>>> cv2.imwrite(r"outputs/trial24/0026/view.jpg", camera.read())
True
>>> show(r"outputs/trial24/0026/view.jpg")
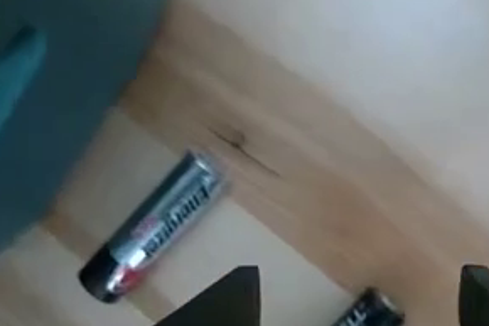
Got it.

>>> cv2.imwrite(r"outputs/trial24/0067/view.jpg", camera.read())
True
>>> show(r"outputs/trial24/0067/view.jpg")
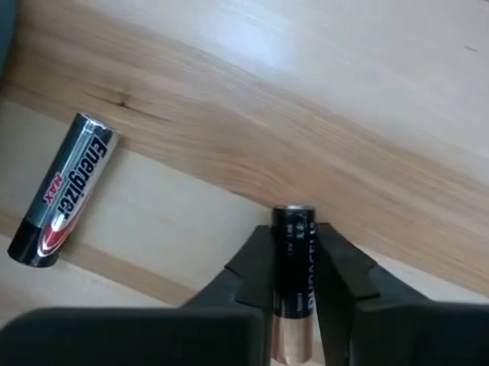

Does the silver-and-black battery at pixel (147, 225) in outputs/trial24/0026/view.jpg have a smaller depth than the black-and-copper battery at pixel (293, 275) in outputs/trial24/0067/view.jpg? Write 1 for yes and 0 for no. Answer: 0
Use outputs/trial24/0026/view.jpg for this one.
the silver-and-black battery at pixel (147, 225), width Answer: 1.5 cm
